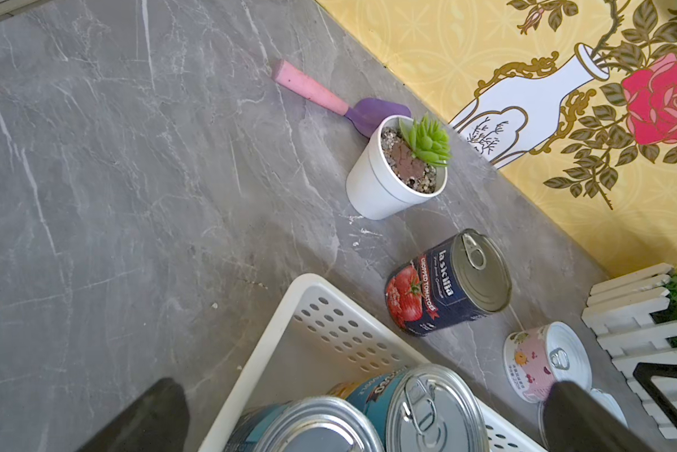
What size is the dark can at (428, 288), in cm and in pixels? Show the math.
True span: about 12.4 cm
Edge pixels: (386, 303), (505, 262)
Apparent span = sqrt((505 - 386)^2 + (303 - 262)^2) = 126 px
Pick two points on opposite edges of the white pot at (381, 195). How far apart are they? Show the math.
True span: about 7.4 cm
Edge pixels: (368, 142), (411, 205)
Apparent span = sqrt((411 - 368)^2 + (205 - 142)^2) = 76 px
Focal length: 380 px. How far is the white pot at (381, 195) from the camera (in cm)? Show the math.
Depth = focal length * true span / apparent span = 380 * 7.4 / 76 = 37.0 cm
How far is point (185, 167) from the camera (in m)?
0.350
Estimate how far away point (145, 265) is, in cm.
29.8
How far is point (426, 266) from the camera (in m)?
0.363
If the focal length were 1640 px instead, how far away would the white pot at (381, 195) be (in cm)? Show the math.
Depth = focal length * true span / apparent span = 1640 * 7.4 / 76 = 159.7 cm
